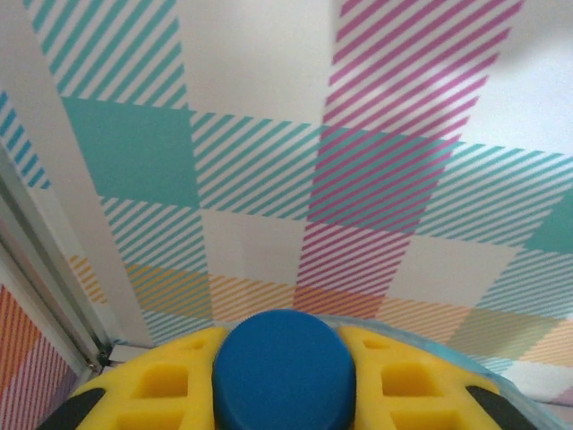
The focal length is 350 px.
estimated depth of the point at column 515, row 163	23 cm.
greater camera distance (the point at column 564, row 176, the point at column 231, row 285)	The point at column 231, row 285.
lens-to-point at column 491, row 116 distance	21 cm.
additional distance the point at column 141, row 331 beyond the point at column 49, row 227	12 cm.
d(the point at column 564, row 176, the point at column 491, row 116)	7 cm.
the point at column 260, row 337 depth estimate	8 cm.
